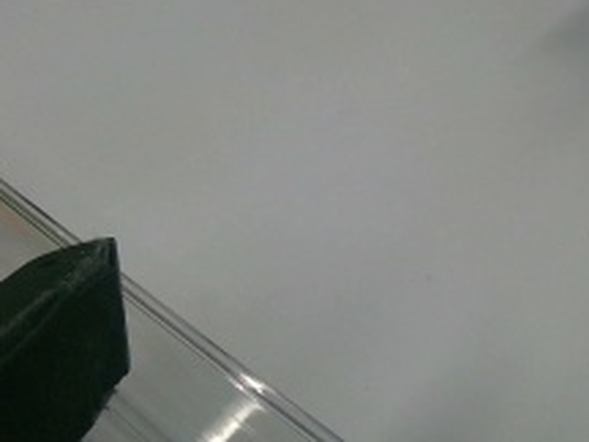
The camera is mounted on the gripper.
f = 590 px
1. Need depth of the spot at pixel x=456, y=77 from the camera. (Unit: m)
approximately 0.308 meters
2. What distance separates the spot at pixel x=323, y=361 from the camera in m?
approximately 0.194 meters
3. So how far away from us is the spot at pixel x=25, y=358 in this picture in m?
approximately 0.066 meters
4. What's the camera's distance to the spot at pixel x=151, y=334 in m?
approximately 0.202 meters
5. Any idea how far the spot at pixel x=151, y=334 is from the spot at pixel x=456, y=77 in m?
approximately 0.205 meters
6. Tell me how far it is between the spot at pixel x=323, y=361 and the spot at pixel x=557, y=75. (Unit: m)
approximately 0.219 meters
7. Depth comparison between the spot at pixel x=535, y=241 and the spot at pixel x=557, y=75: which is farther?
the spot at pixel x=557, y=75
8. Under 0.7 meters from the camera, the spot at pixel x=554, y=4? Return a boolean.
true
